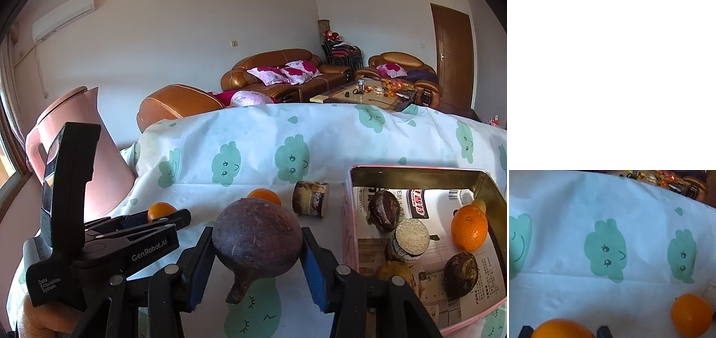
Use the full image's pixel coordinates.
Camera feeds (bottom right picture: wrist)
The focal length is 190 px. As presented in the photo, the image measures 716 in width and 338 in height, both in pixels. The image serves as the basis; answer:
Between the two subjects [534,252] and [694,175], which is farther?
[694,175]

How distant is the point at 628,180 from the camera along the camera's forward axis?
8.93 inches

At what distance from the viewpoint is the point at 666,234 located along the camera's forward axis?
0.217 metres

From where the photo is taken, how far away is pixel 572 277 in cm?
17.1

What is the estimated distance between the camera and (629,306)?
16.3 cm

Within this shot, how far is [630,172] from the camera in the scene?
1.865 meters

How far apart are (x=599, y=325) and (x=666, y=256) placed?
0.370ft

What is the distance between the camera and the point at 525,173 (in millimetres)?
192

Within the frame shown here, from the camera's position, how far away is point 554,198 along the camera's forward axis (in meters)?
0.183

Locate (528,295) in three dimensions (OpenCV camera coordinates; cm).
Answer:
(-6.7, 3.3, 14.2)

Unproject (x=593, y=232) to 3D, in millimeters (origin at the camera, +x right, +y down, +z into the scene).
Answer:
(-19, -22, 196)

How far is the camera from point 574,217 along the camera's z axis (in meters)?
0.191

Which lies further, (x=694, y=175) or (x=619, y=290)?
(x=694, y=175)

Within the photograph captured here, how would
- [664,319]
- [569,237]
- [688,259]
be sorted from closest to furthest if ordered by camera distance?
[664,319], [569,237], [688,259]

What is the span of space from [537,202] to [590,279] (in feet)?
0.294

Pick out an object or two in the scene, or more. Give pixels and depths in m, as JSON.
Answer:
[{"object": "cloth-covered table", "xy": [571, 244], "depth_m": 0.184}]

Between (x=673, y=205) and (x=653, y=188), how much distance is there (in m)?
0.034

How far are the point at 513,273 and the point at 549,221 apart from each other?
0.195 feet
